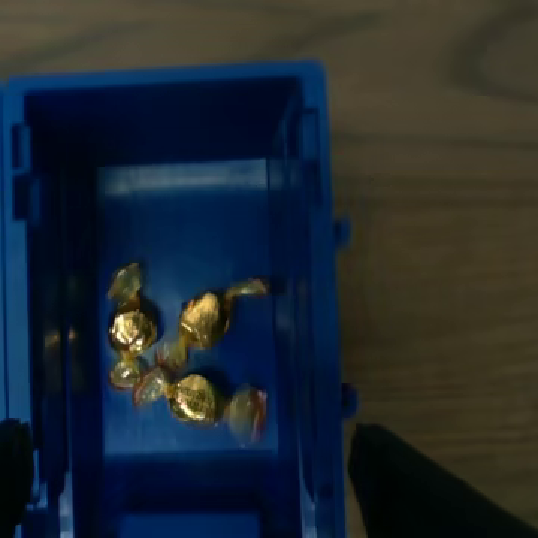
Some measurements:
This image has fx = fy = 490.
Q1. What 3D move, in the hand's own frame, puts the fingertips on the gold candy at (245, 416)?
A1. 2.0 centimeters to the right / 8.8 centimeters down / 9.1 centimeters forward

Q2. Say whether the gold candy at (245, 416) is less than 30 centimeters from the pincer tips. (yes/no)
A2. Yes

